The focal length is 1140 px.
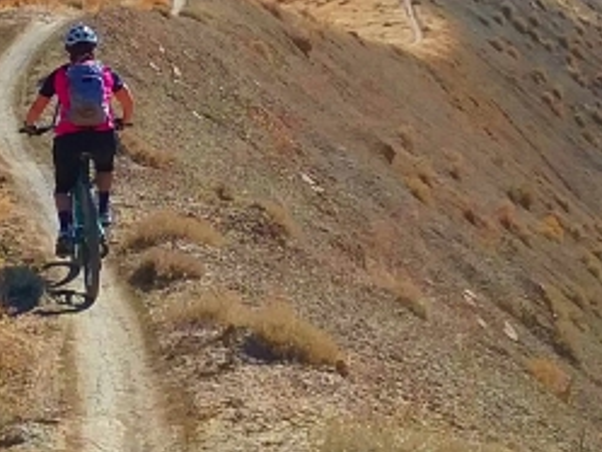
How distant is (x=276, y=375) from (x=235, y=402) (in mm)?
893

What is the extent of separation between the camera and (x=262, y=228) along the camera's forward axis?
51.0ft

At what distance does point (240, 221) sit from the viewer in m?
15.4

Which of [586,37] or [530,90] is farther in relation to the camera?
[586,37]

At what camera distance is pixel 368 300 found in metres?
15.3

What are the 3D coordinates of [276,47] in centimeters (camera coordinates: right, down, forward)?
(-62, -451, 2827)

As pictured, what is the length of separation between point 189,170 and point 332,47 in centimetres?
1490

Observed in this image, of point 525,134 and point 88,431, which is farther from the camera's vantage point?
point 525,134

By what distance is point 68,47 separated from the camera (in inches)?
452

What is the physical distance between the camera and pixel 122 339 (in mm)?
11004

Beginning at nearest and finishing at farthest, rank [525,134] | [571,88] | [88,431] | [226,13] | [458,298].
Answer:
[88,431], [458,298], [226,13], [525,134], [571,88]

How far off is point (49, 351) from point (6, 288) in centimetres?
141

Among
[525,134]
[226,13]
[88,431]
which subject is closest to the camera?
[88,431]

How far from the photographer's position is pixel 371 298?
609 inches

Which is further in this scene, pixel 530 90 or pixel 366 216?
pixel 530 90

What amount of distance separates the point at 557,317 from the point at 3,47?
1191cm

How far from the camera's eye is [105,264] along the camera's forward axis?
42.1 ft

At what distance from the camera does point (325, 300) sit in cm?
1407

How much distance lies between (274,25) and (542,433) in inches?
704

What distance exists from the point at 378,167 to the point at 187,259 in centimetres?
1196

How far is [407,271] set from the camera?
1890 cm

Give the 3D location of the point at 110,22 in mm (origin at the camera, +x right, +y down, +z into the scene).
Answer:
(-3844, -4080, 22365)

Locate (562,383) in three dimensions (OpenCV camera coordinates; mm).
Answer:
(4020, 2394, 18214)
